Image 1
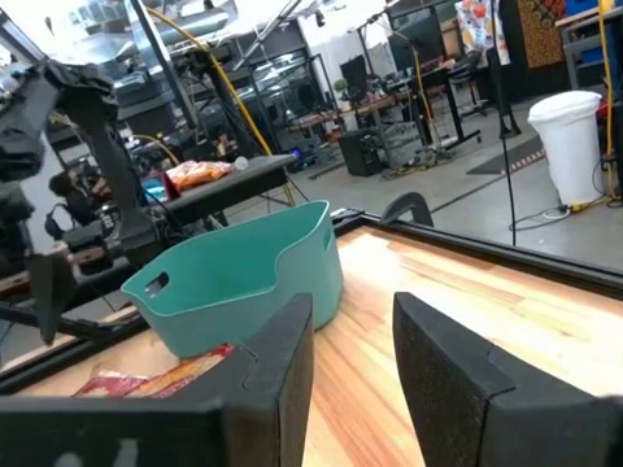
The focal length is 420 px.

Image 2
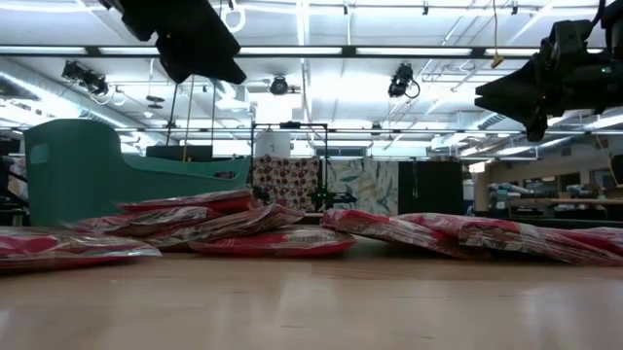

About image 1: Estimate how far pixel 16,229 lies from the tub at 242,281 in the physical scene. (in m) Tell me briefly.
It's about 0.34 m.
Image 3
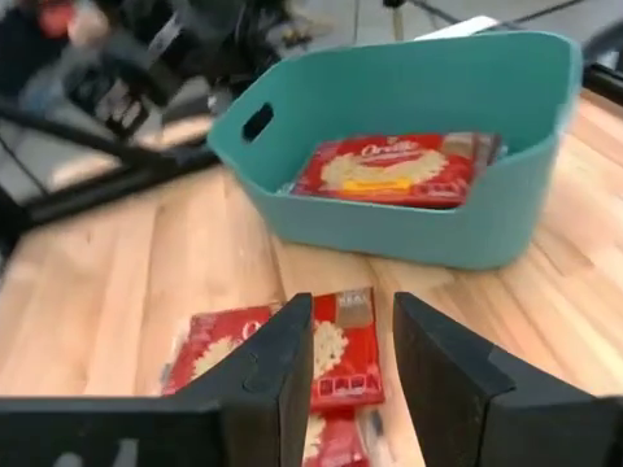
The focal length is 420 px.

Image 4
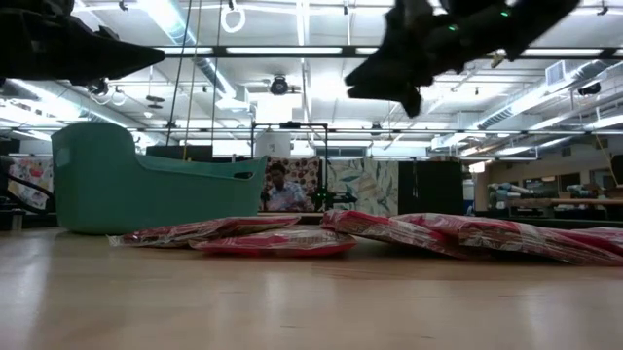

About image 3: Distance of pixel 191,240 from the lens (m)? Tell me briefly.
0.47 m or so.
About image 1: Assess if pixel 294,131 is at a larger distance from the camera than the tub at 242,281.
yes
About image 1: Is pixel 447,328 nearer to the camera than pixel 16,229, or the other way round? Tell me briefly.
The closer one is pixel 447,328.
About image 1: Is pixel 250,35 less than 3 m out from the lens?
no
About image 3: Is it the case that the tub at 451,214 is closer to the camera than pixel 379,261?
yes
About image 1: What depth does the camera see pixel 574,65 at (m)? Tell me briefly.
Its depth is about 4.42 m.
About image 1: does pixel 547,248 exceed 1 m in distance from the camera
yes
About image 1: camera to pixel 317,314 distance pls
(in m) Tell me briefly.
Its depth is about 0.51 m.
